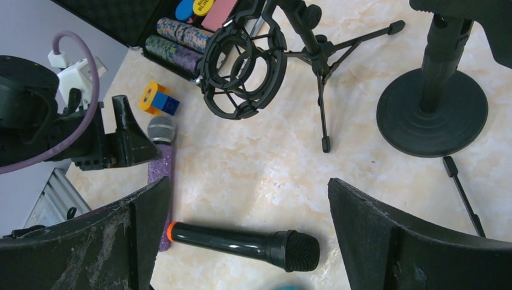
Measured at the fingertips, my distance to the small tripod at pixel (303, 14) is 182 mm.
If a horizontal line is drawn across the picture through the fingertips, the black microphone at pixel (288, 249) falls below it.
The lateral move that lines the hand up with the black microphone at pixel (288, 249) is 43 mm right.
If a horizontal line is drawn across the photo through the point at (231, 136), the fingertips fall below it.
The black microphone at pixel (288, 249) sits 307 mm from the camera.
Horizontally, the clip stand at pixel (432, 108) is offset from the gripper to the right.
